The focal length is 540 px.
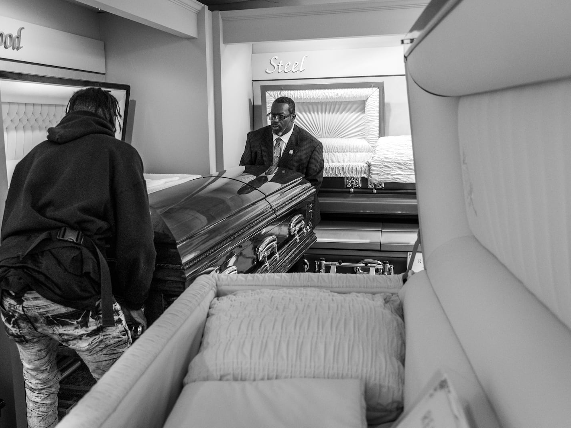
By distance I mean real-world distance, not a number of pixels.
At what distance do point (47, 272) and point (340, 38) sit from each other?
335cm

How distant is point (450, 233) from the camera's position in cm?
142

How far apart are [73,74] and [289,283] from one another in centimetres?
308

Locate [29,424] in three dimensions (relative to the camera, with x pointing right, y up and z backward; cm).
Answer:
(-96, -79, -200)

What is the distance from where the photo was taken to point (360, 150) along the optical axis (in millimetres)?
5174

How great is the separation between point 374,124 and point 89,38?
104 inches

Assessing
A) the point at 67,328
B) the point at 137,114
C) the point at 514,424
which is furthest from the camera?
the point at 137,114

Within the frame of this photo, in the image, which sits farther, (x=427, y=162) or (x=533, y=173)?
(x=427, y=162)

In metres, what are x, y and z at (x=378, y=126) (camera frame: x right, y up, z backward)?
(0.89, 0.85, -5.18)

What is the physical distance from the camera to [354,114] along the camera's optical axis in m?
5.28

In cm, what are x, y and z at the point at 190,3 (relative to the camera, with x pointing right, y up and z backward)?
(-73, 161, -409)

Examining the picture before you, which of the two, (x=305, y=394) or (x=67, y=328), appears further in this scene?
(x=67, y=328)

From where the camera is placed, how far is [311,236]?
384 cm

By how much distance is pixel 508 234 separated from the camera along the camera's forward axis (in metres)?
0.97

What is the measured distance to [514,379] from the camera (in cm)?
77

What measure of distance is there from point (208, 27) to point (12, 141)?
1.85 metres

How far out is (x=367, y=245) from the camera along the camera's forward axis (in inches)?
172

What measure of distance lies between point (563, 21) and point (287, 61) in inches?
199

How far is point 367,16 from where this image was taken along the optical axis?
168 inches

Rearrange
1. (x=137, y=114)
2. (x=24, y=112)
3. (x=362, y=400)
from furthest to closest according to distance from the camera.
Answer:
(x=137, y=114)
(x=24, y=112)
(x=362, y=400)

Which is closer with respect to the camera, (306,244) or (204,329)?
(204,329)

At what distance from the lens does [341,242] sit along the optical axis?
439 centimetres

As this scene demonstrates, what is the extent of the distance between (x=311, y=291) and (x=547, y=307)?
846 mm
